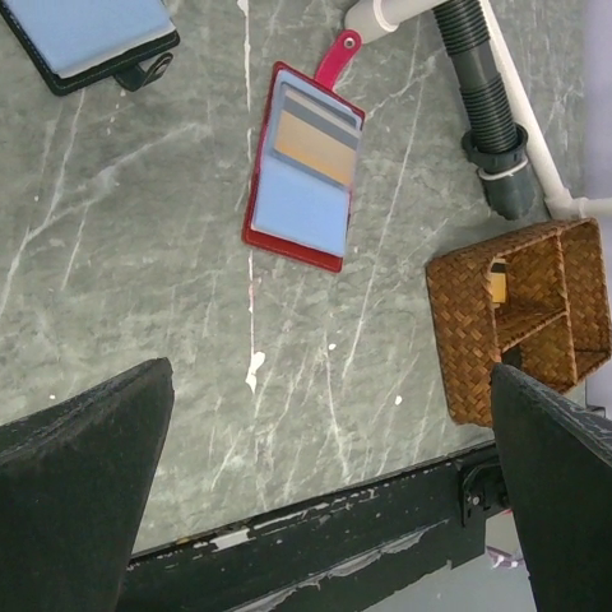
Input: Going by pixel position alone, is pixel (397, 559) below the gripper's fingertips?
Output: Yes
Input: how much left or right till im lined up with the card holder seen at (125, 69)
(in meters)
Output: Left: 0.152 m
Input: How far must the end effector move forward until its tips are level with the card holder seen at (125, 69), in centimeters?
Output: 28.1 cm
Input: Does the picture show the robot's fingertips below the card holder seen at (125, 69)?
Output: Yes
